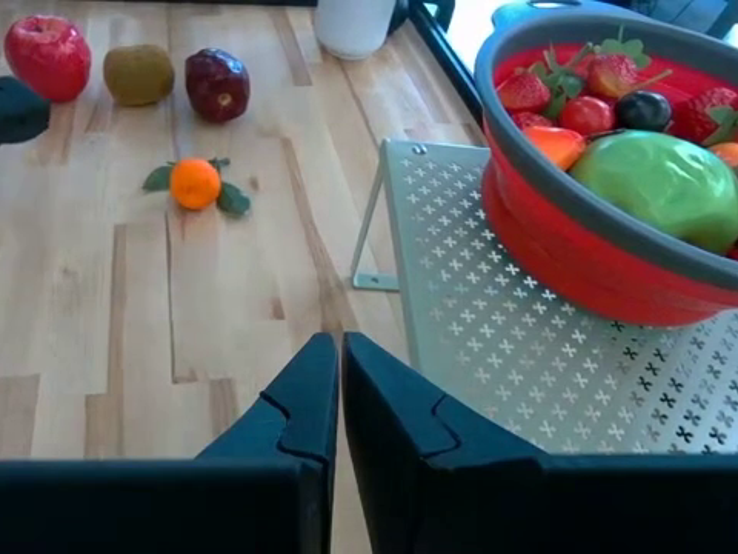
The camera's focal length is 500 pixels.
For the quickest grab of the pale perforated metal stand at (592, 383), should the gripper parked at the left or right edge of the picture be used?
Right.
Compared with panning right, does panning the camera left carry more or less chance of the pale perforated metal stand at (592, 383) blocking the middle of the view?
Less.
